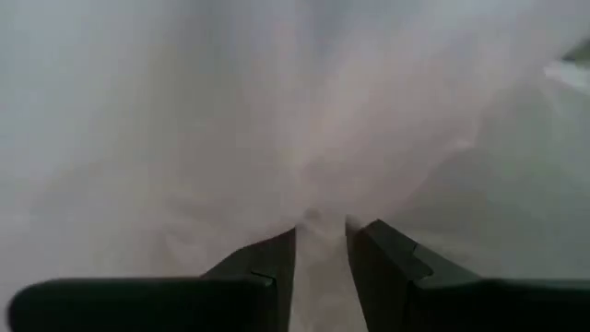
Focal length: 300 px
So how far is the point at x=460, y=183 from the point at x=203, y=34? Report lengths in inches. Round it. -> 4 in
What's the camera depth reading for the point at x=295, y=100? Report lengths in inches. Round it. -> 4 in
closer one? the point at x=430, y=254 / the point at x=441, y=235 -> The point at x=430, y=254
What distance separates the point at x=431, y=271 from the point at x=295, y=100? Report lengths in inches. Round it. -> 3 in
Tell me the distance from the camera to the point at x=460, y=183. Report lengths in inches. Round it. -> 4 in
